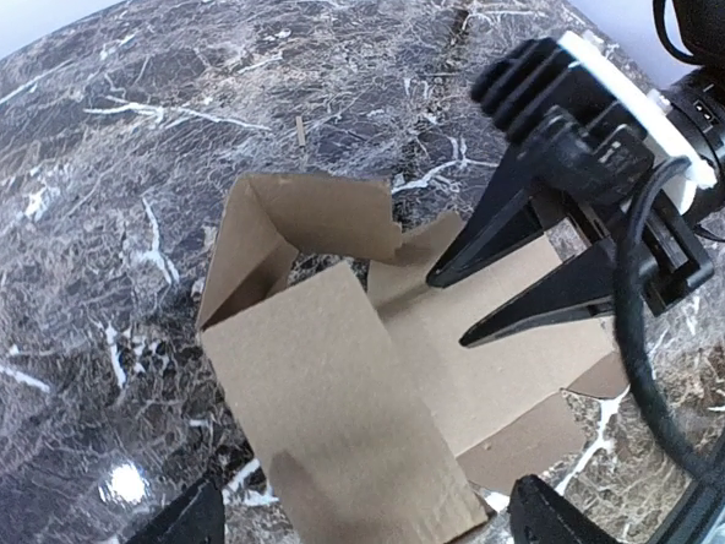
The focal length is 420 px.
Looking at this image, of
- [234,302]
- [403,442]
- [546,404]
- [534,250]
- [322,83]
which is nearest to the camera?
[403,442]

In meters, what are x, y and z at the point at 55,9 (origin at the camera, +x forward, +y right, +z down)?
(0.325, -0.350, -0.303)

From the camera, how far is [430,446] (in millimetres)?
128

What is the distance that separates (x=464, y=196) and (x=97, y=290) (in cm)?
26.7

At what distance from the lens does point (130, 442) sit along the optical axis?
205 millimetres

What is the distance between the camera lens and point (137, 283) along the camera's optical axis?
24.2cm

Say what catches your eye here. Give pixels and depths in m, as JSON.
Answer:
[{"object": "paper box", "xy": [348, 414], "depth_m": 0.131}]

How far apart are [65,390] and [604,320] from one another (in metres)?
0.38

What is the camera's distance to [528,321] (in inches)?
6.52

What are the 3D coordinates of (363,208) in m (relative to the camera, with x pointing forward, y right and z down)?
(0.180, 0.000, -0.027)

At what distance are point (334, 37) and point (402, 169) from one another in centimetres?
16.5

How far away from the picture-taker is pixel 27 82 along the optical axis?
0.961 ft

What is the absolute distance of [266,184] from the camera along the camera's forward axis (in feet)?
0.54

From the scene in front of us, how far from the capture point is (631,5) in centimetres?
44.6

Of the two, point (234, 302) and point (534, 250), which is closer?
point (234, 302)

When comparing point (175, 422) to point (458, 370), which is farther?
point (458, 370)

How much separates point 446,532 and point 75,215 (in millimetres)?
299

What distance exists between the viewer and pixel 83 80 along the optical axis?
0.30 m
